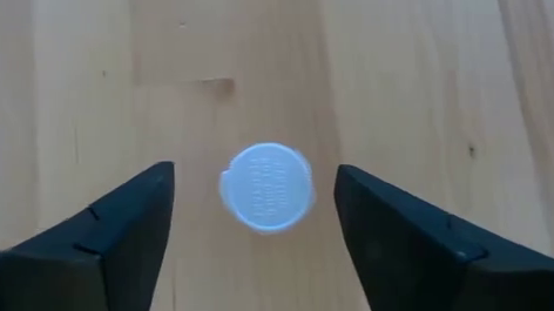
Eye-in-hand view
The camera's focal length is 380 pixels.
Tell me how much farther the gripper must advance to line up with the white cap seen at (267,178). Measure in cm.
0.6 centimeters
What's the left-right separation from the fingertips to the white cap seen at (267,178)? Measure in cm.
right: 0.4 centimeters
